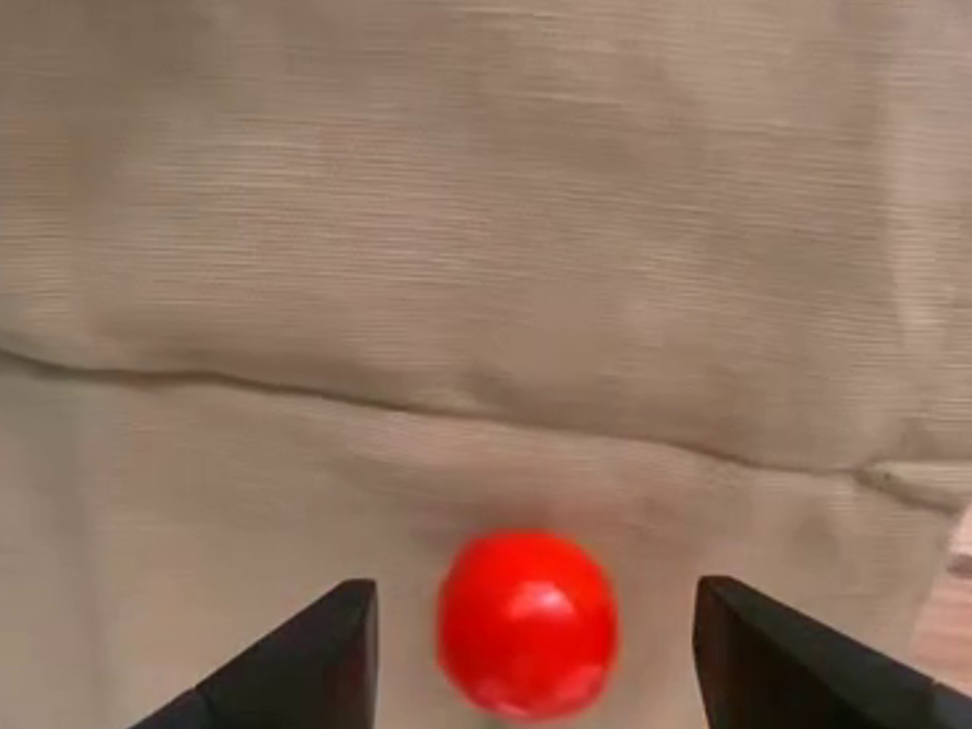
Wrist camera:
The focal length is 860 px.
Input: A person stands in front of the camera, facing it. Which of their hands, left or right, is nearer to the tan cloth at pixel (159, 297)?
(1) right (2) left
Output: 1
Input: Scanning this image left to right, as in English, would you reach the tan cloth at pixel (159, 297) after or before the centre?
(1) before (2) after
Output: 1
